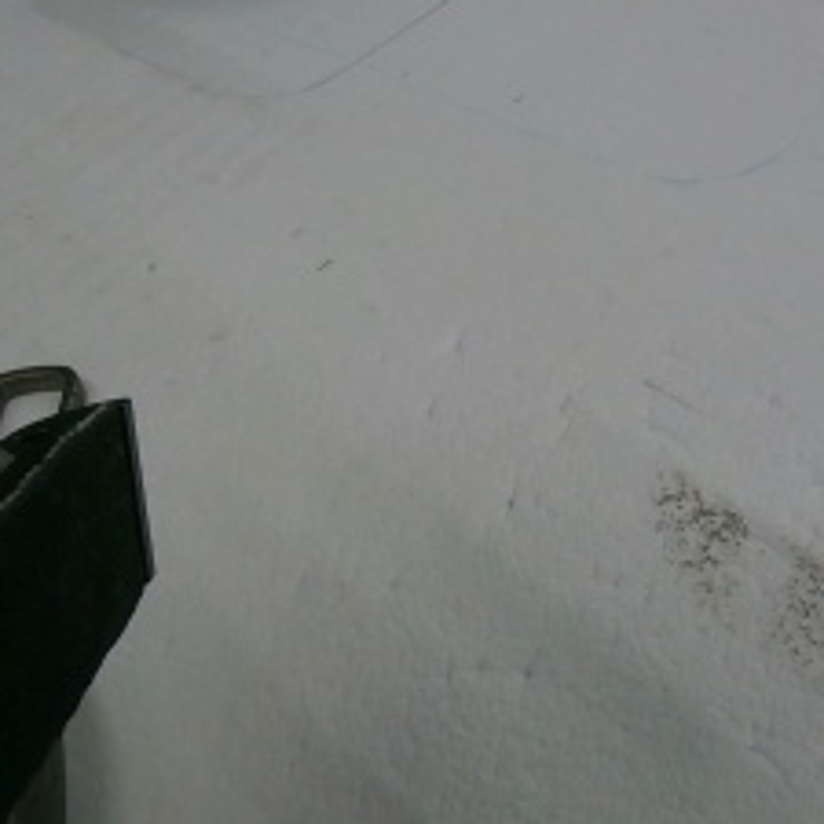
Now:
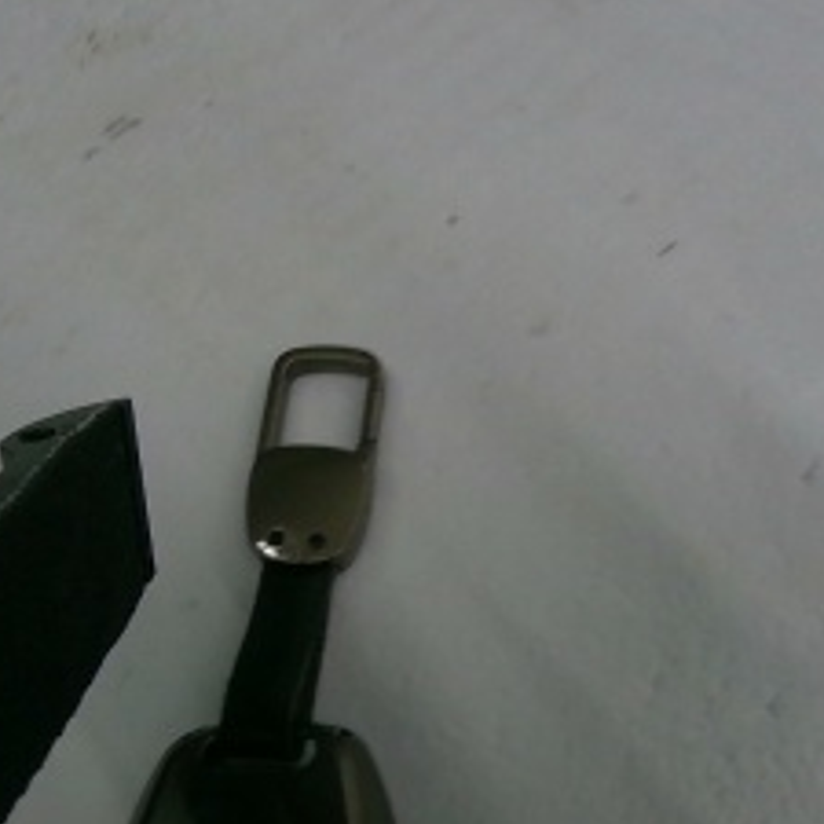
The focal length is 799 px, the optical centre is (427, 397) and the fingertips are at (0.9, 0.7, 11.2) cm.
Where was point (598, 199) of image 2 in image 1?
[271, 237]
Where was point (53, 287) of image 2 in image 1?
out of view
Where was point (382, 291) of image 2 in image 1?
[89, 324]
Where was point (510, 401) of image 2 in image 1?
[190, 390]
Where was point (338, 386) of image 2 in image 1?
[39, 400]
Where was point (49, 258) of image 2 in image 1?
out of view
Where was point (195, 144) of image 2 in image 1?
out of view
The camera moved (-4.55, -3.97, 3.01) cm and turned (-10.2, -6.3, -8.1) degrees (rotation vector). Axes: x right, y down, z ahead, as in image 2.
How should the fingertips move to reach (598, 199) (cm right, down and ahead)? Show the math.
Same point in image 1: (271, 237)
Lens distortion: small
With the camera's turn undone = (271, 237) rotated by (10.2, 6.3, 8.1) degrees = (390, 70)
Disparity in x = 390 - 598 = -208 px
Pixels from centre = 390 - 427 = -37 px
Depth = (focal length * move right - pixels from centre * move ahead) / disparity = (799 * (-4.55) - (-37) * 3.01) / (-208) = (-3635.45 - (-111.37)) / (-208) = -3524.08 / (-208) = 16.9 cm
Right of the camera = (x - centre x) * depth / focal length = (598 - 427) * 16.9 / 799 = 3.6 cm
Down from the camera = (y - centre y) * depth / focal length = (199 - 397) * 16.9 / 799 = -4.2 cm
Offset = (right, down, depth) - fingertips = (3.6, -4.2, 16.9) - (0.9, 0.7, 11.2) = (2.7, -4.9, 5.7) cm
Would closing now pinch that exact spot? no
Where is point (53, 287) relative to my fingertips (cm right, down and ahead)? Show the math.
Same point in image 1: out of view, so can't triangulate
Depth by eye ≈ 16.5 cm
Right of the camera = (x - centre x) * depth / focal length = (53 - 427) * 16.5 / 799 = -7.7 cm
Down from the camera = (y - centre y) * depth / focal length = (287 - 397) * 16.5 / 799 = -2.3 cm
Offset = (right, down, depth) - fingertips = (-7.7, -2.3, 16.5) - (0.9, 0.7, 11.2) = (-8.6, -3.0, 5.3) cm
Would closing now pinch that exact spot? no
